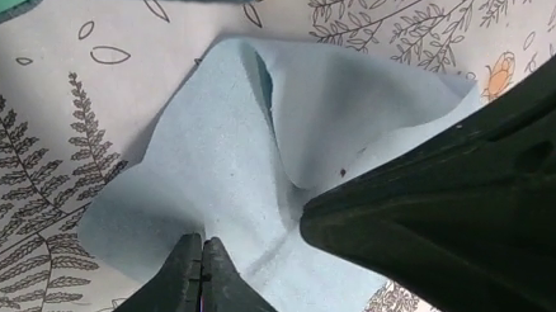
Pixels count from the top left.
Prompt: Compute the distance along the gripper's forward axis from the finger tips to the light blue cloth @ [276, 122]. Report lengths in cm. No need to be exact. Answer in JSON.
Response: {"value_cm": 3}

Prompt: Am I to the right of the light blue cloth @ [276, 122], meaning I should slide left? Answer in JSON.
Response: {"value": false}

